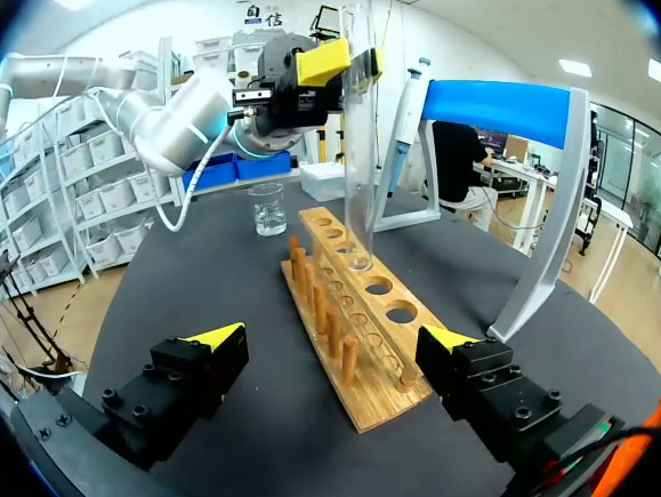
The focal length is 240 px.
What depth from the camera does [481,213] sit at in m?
1.593

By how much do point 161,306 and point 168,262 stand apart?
123 mm

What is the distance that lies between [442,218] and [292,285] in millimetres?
353

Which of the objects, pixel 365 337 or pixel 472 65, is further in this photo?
pixel 472 65

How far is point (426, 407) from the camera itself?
6.28 inches

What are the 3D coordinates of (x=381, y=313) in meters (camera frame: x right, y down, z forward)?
(0.034, 0.043, 0.152)

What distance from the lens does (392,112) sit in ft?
7.903

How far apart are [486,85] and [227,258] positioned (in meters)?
0.451

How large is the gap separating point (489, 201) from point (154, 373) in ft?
6.372

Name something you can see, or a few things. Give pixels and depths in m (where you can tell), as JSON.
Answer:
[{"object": "tube", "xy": [359, 125], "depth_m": 0.136}, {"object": "pipette", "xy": [406, 113], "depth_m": 0.293}, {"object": "glass beaker", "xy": [266, 209]}]

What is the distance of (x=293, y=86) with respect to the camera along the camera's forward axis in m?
0.161

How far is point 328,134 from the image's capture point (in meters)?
2.214

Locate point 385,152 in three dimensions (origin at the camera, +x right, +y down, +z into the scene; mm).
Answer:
(640, -1121, 2614)

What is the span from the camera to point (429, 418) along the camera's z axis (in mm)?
150

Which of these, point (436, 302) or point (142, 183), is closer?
point (436, 302)

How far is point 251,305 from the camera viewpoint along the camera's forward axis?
0.279 m

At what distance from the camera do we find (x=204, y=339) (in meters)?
0.081

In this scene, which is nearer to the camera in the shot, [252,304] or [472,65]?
[252,304]
